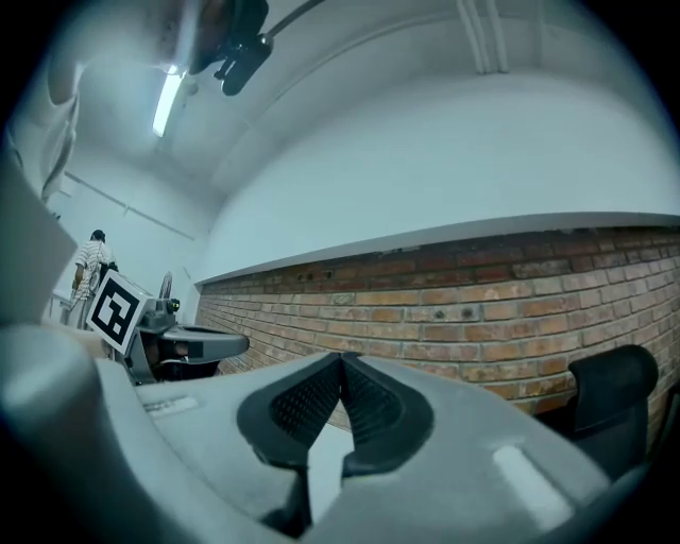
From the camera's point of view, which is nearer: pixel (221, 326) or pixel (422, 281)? pixel (422, 281)
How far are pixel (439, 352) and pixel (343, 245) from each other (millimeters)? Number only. 483
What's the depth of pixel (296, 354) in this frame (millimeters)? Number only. 686
